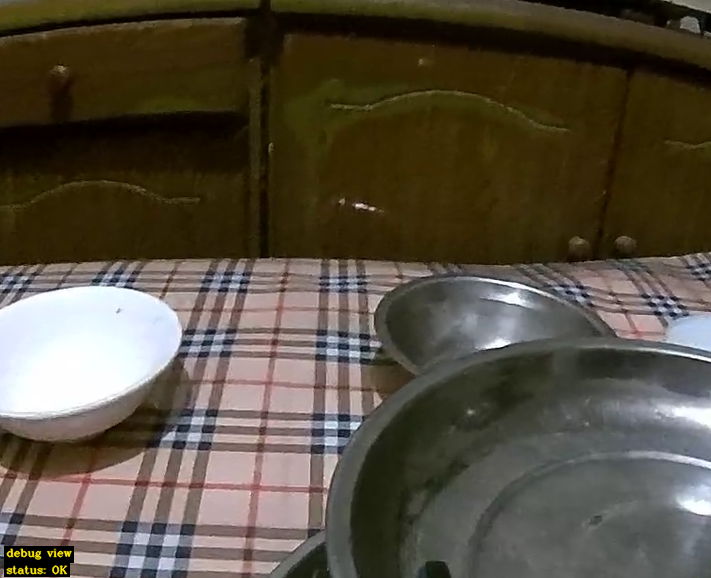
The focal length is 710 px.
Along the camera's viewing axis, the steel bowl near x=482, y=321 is 507 mm out.
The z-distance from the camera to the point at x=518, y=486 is 204 mm.
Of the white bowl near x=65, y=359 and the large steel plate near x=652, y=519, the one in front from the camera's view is the large steel plate.
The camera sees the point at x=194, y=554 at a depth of 328 mm.
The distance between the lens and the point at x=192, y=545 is 333 mm.
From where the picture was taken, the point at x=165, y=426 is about 418 mm away.
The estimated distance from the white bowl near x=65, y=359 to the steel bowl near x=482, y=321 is 296 mm.
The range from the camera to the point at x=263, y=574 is 319 mm.
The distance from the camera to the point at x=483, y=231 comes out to 770 mm.
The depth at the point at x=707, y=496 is 205 mm.
